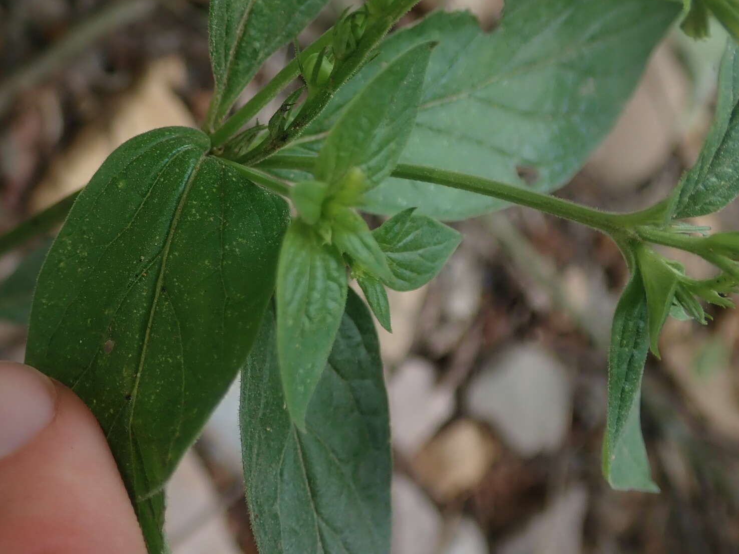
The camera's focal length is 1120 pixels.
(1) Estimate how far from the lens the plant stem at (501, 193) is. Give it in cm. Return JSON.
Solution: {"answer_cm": 9.9}
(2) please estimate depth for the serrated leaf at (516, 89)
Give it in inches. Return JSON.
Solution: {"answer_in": 5.1}
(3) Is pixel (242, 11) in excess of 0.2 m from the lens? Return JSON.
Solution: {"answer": false}
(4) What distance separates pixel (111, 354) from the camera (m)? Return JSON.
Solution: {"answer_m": 0.102}
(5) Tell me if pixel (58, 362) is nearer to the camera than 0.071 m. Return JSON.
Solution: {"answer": false}
